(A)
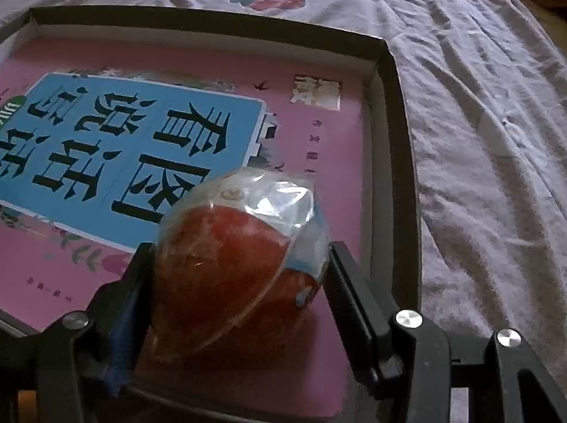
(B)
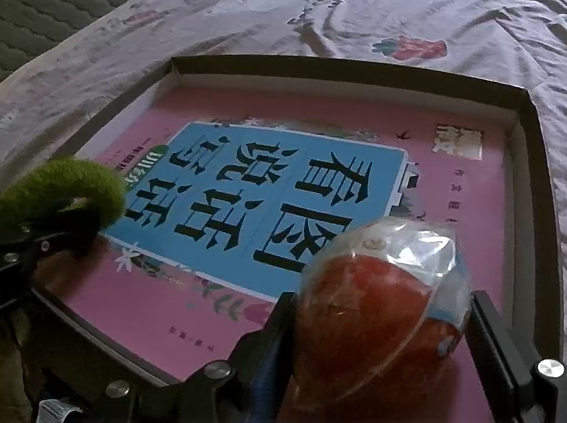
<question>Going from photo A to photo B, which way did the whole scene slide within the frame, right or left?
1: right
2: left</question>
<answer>1</answer>
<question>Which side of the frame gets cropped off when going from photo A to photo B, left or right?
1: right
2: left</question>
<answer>1</answer>
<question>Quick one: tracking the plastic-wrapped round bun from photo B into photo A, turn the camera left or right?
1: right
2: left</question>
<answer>2</answer>
